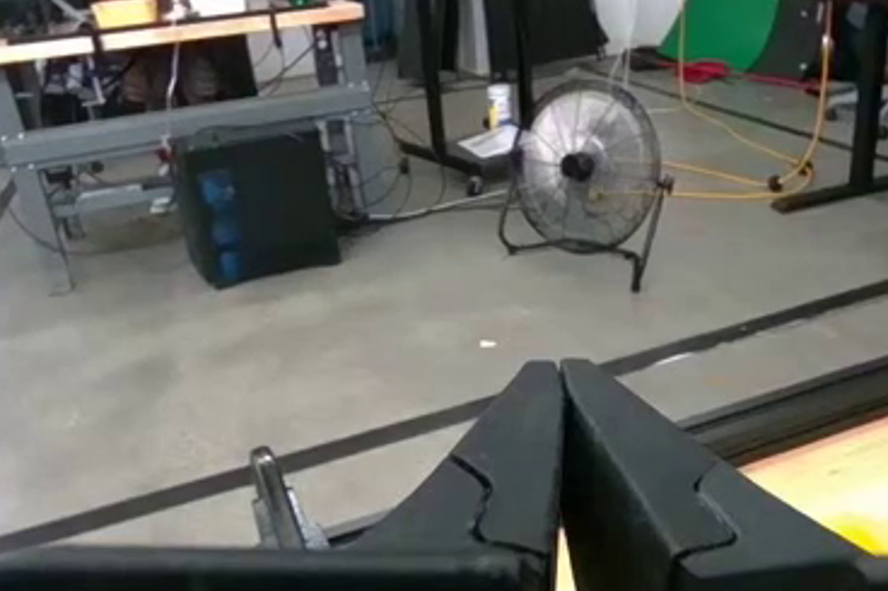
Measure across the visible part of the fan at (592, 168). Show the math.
Real size ≈ 50.9 cm
Opposite edges: (567, 250), (617, 88)
Size in the image = √((617 - 567)² + (250 - 88)²) = 170 px
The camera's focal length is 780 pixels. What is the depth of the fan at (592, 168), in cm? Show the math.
Depth = focal length × real size / size in the image = 780 × 50.9 / 170 = 233.5 cm
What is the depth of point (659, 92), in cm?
438.5
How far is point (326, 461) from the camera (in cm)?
168.8
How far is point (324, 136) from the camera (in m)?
2.777
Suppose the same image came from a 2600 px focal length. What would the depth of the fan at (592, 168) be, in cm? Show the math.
Depth = focal length × real size / size in the image = 2600 × 50.9 / 170 = 778.5 cm
